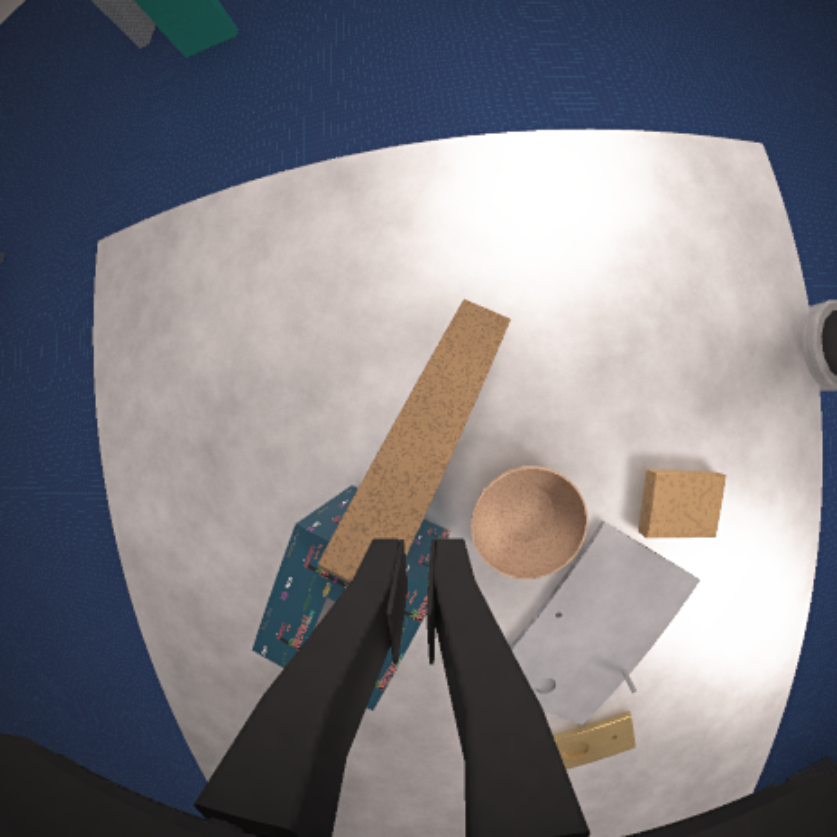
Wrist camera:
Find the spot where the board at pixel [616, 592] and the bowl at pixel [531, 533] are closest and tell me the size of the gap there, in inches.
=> 0.8 inches
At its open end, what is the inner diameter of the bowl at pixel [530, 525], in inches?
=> 3.3 inches
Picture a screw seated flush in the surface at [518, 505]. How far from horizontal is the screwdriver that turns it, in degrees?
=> 90°
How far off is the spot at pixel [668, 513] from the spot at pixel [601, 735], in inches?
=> 9.7 inches
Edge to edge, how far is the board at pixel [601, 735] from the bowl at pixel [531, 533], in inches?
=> 8.0 inches
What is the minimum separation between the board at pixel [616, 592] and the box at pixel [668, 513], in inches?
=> 0.3 inches
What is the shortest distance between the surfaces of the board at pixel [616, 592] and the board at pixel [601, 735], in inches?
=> 0.4 inches
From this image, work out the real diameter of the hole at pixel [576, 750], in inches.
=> 1.1 inches
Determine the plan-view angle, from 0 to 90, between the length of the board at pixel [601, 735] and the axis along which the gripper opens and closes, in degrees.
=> 16°
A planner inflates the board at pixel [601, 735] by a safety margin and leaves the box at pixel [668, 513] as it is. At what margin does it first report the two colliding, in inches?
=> 7.8 inches
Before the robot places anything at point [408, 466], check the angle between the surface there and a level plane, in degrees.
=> 36°
